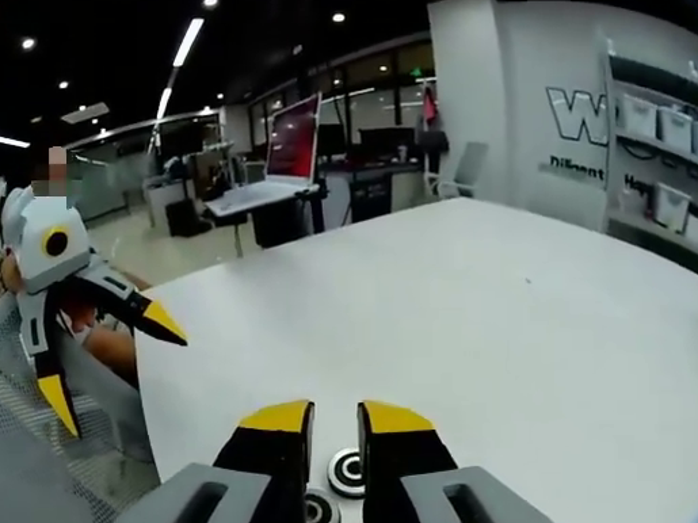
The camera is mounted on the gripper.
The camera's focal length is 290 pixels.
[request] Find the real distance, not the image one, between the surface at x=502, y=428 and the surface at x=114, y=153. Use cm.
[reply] 612.8 centimetres
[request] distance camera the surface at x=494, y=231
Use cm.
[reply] 71.3 centimetres
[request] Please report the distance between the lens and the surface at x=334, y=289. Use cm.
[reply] 46.2 centimetres
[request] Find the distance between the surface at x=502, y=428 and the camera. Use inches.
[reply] 8.0 inches
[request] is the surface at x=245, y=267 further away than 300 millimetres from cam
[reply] yes
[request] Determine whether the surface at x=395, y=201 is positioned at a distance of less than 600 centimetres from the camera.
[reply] yes
